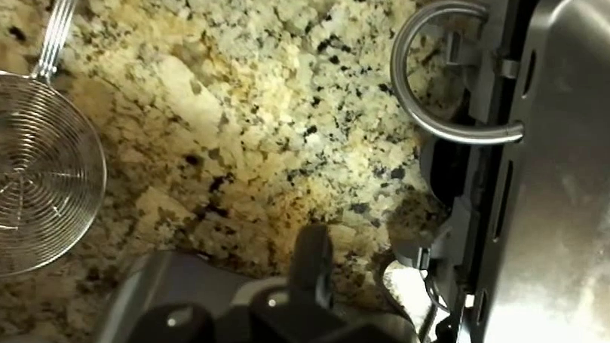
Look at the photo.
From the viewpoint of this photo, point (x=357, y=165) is 45 centimetres away.
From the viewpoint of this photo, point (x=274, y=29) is 42 centimetres away.
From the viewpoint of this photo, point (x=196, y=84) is 43 centimetres away.
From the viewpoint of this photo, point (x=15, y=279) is 48 centimetres away.
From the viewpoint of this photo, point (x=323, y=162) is 45 centimetres away.
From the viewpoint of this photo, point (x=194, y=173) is 45 centimetres away.
